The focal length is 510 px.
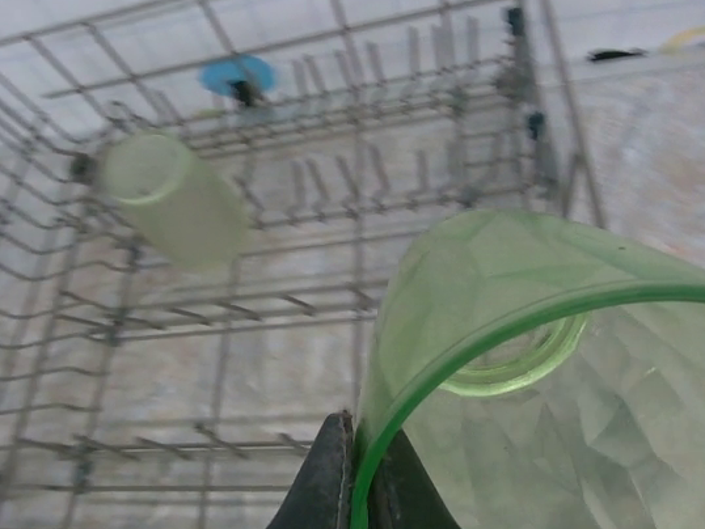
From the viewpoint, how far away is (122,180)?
34.1 cm

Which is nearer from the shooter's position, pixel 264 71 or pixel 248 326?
pixel 248 326

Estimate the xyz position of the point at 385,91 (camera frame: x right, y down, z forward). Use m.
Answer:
(0.034, -0.176, 0.514)

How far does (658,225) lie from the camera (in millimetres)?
393

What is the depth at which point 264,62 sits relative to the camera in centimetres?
54.4

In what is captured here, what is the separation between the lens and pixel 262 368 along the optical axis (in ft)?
1.392

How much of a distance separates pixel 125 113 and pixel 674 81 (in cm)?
59.3

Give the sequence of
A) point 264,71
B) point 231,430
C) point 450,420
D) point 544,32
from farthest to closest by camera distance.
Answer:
point 264,71 → point 544,32 → point 231,430 → point 450,420

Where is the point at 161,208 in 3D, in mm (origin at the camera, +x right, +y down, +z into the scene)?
(-126, -37, 337)

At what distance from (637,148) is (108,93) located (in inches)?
22.35

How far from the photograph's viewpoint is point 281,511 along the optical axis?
61 mm

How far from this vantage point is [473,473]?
164 mm

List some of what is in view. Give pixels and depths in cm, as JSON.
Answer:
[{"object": "translucent green cup", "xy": [556, 371], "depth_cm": 15.2}]

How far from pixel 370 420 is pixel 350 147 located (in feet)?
1.452

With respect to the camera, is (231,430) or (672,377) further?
(231,430)

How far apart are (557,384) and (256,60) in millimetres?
494

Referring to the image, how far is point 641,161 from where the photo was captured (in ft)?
1.383

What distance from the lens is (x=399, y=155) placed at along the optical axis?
1.558ft
